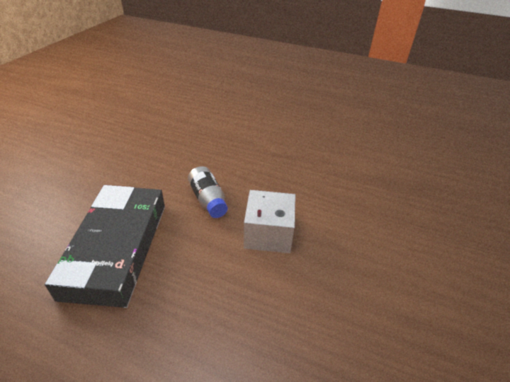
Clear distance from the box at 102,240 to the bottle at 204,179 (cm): 5.0
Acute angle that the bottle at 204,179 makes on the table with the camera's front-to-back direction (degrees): 27
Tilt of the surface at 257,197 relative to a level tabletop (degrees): 0
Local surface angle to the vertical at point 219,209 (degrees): 0
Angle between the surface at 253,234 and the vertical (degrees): 0
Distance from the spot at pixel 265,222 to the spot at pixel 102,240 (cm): 22.4
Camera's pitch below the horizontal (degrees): 42
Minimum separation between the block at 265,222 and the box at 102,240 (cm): 13.8
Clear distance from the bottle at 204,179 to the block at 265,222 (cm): 3.4
